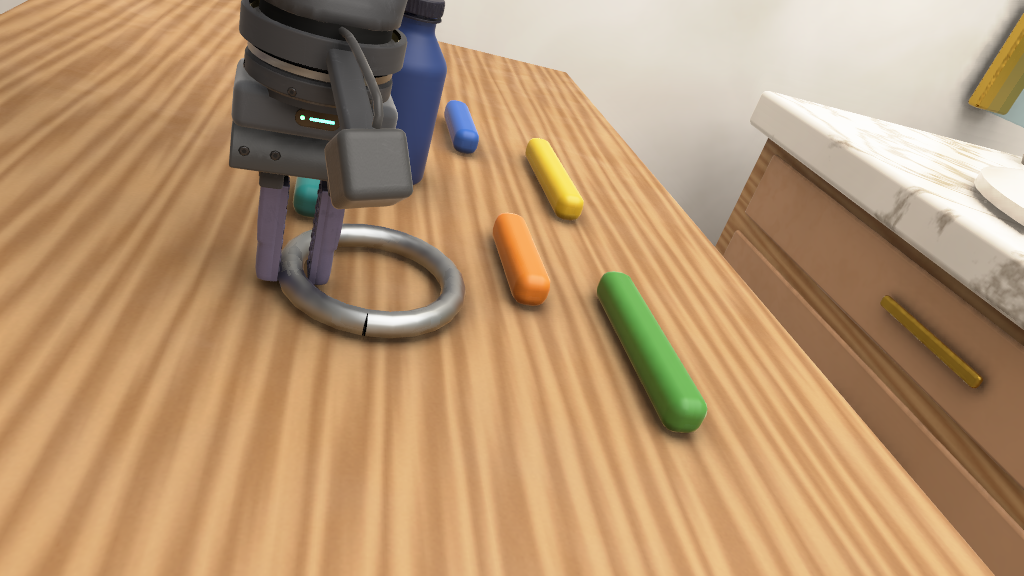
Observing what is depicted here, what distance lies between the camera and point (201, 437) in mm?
262

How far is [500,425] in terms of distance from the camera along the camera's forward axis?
31.4 cm

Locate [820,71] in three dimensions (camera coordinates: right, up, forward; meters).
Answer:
(0.608, 0.426, 1.341)

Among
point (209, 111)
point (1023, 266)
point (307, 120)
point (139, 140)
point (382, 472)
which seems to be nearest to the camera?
point (382, 472)

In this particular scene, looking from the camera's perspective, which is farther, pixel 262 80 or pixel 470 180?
pixel 470 180

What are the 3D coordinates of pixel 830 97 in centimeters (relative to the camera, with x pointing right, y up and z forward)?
(64.4, 38.5, 137.7)

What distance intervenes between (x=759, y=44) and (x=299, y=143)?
3.940 feet

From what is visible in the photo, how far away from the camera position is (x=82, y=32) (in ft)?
1.927

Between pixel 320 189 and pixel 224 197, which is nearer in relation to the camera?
pixel 320 189

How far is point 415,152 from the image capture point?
1.598 ft

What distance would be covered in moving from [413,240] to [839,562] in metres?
0.276

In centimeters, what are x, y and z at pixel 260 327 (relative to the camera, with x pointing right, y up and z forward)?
(-12.0, -1.9, 32.5)

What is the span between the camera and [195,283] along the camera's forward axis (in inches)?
13.38

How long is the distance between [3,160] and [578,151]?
1.551 feet

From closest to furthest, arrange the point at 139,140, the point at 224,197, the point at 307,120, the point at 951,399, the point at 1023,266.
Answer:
the point at 307,120 → the point at 224,197 → the point at 139,140 → the point at 1023,266 → the point at 951,399

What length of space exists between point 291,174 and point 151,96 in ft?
0.931

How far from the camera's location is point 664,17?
1226 millimetres

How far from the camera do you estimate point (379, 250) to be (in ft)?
1.366

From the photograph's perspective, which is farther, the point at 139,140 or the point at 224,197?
the point at 139,140

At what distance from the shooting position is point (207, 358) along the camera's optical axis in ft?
0.978

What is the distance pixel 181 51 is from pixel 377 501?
0.525 m

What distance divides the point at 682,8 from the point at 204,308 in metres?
1.128

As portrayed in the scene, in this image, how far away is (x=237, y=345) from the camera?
0.310 metres
